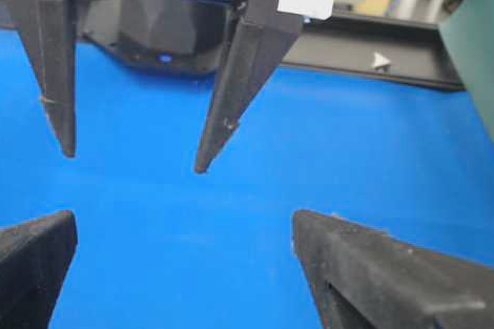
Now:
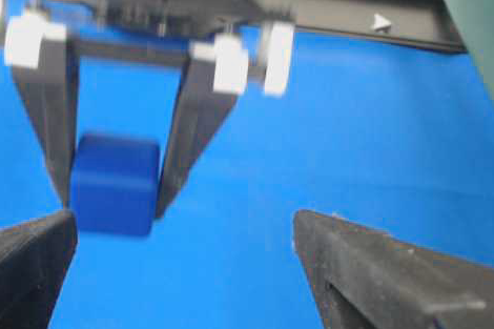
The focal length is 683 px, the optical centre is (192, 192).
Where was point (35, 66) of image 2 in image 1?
moved
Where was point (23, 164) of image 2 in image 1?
[33, 196]
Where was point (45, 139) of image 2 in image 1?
moved
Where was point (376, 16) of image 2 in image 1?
[376, 55]
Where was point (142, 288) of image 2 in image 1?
[148, 317]
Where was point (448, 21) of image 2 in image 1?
[446, 60]
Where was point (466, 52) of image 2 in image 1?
[464, 89]
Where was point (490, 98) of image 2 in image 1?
[488, 134]
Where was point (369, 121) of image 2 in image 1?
[369, 156]
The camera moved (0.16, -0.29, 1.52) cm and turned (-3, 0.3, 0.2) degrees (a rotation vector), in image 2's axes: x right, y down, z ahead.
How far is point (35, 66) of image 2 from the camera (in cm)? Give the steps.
Match in image 1: it moved, so can't triangulate
Depth by eye: about 25.4 cm
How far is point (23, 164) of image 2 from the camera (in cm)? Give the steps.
Match in image 1: (33, 196)
Lens distortion: small
Corrected for the turn = (33, 196) rotated by (3, -0.3, -0.2) degrees = (29, 161)
Disparity in x = 29 - 23 = 6 px, too small to triangulate
Depth by eye: about 55.5 cm
